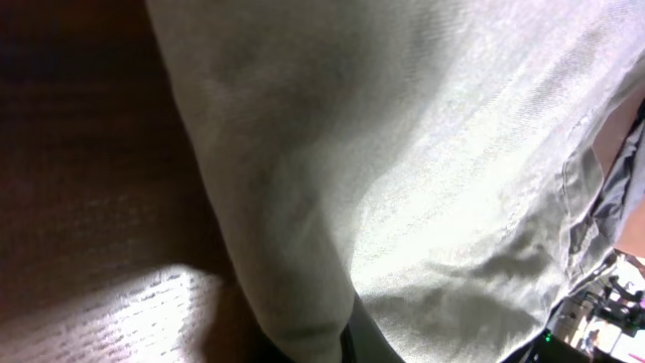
- Compared with point (403, 49), is point (476, 54) closer to the camera?
- No.
- Can you tell how far point (339, 173) is from the camera? Answer in millimetres.
- 90 mm.
- Quick one: depth of point (408, 241)? Answer in millimetres.
- 129 mm.
- Distance of point (466, 36) from the lens? Answer in millimetres.
- 100 mm.
- I'd like to know the distance between point (476, 54) and point (339, 173). Answer in millimetres.
- 63 mm.
- Is distance camera to point (44, 291) smaller than 85 mm?
- Yes.
- Measure the straight-line distance from point (466, 36) to point (44, 291). Answer in millimetres.
- 123 mm.
- How far off is point (279, 276) from whoever took this picture? Answer in millimetres.
- 79 mm.
